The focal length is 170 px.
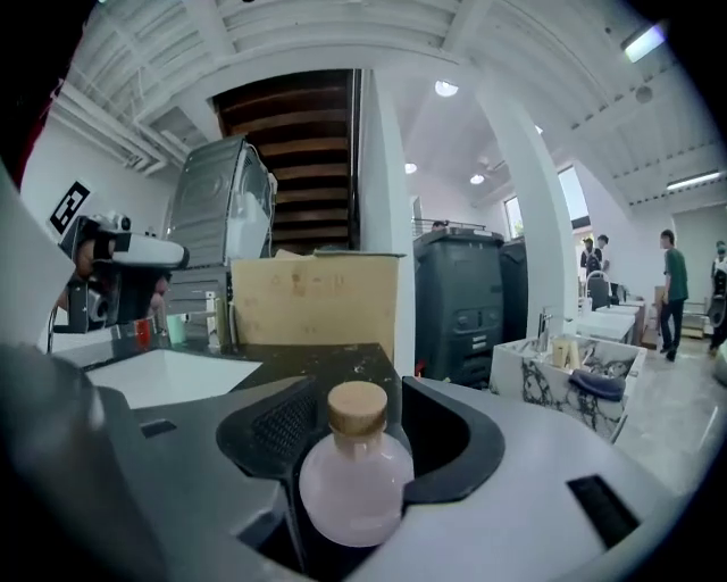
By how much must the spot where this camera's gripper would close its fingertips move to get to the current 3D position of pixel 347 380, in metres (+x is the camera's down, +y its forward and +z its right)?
(0.112, 0.188, -0.020)

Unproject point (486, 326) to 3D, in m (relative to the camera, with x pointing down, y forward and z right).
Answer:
(0.203, 0.833, 0.705)

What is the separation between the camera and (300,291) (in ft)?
1.533

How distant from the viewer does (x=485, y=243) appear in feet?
2.815

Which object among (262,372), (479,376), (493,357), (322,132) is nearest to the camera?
(262,372)

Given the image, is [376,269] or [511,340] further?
[511,340]

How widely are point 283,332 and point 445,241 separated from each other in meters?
0.867

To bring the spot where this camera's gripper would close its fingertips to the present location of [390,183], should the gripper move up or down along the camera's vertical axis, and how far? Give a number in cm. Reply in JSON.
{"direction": "up", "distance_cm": 55.3}

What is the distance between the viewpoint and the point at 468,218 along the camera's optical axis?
3765 millimetres

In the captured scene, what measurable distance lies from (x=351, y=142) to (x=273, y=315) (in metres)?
1.720

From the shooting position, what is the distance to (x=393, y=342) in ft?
1.721

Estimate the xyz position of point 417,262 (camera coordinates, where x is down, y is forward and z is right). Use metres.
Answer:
(-0.173, 0.995, 0.335)

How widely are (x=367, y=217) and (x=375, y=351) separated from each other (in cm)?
139.3

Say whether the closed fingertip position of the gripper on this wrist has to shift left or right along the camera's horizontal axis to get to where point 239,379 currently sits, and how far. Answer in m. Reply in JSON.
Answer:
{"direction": "left", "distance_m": 0.237}

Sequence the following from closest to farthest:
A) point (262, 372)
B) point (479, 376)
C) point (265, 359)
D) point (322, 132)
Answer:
point (262, 372) → point (265, 359) → point (479, 376) → point (322, 132)

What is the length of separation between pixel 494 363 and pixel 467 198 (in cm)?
480.0

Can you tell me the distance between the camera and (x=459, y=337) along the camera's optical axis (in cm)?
81.5

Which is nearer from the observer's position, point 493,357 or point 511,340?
point 493,357

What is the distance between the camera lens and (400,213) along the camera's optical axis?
721 mm

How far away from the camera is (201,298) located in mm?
699

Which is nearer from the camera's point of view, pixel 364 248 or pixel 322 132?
pixel 322 132

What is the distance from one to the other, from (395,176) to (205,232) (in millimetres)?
1017

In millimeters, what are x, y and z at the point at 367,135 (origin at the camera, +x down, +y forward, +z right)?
(-1402, 1241, 53)

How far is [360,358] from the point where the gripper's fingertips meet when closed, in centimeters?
31.0

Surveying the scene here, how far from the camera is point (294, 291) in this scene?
46.7 cm

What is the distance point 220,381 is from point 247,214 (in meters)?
0.946

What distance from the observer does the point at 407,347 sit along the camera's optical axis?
27.84 inches
